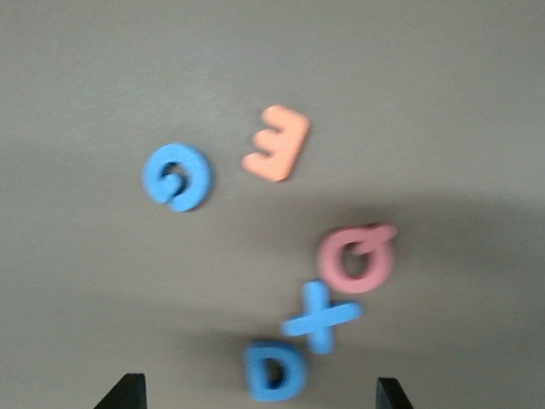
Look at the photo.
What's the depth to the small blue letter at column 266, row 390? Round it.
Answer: Approximately 0.21 m
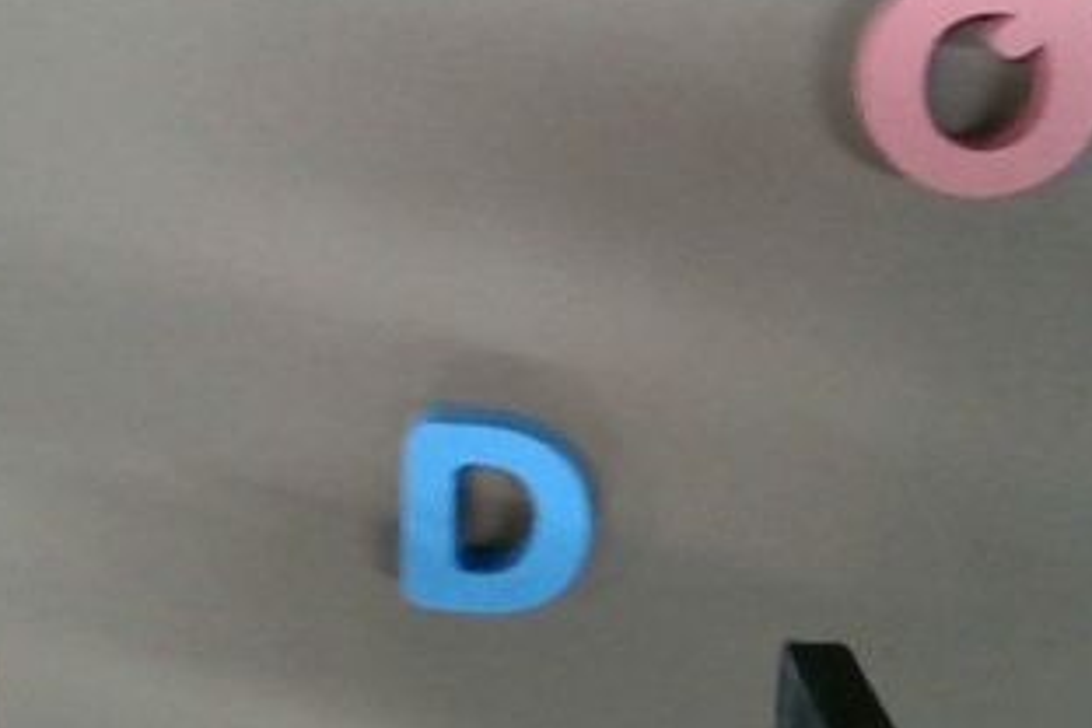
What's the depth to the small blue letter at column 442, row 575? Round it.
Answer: Approximately 0.21 m
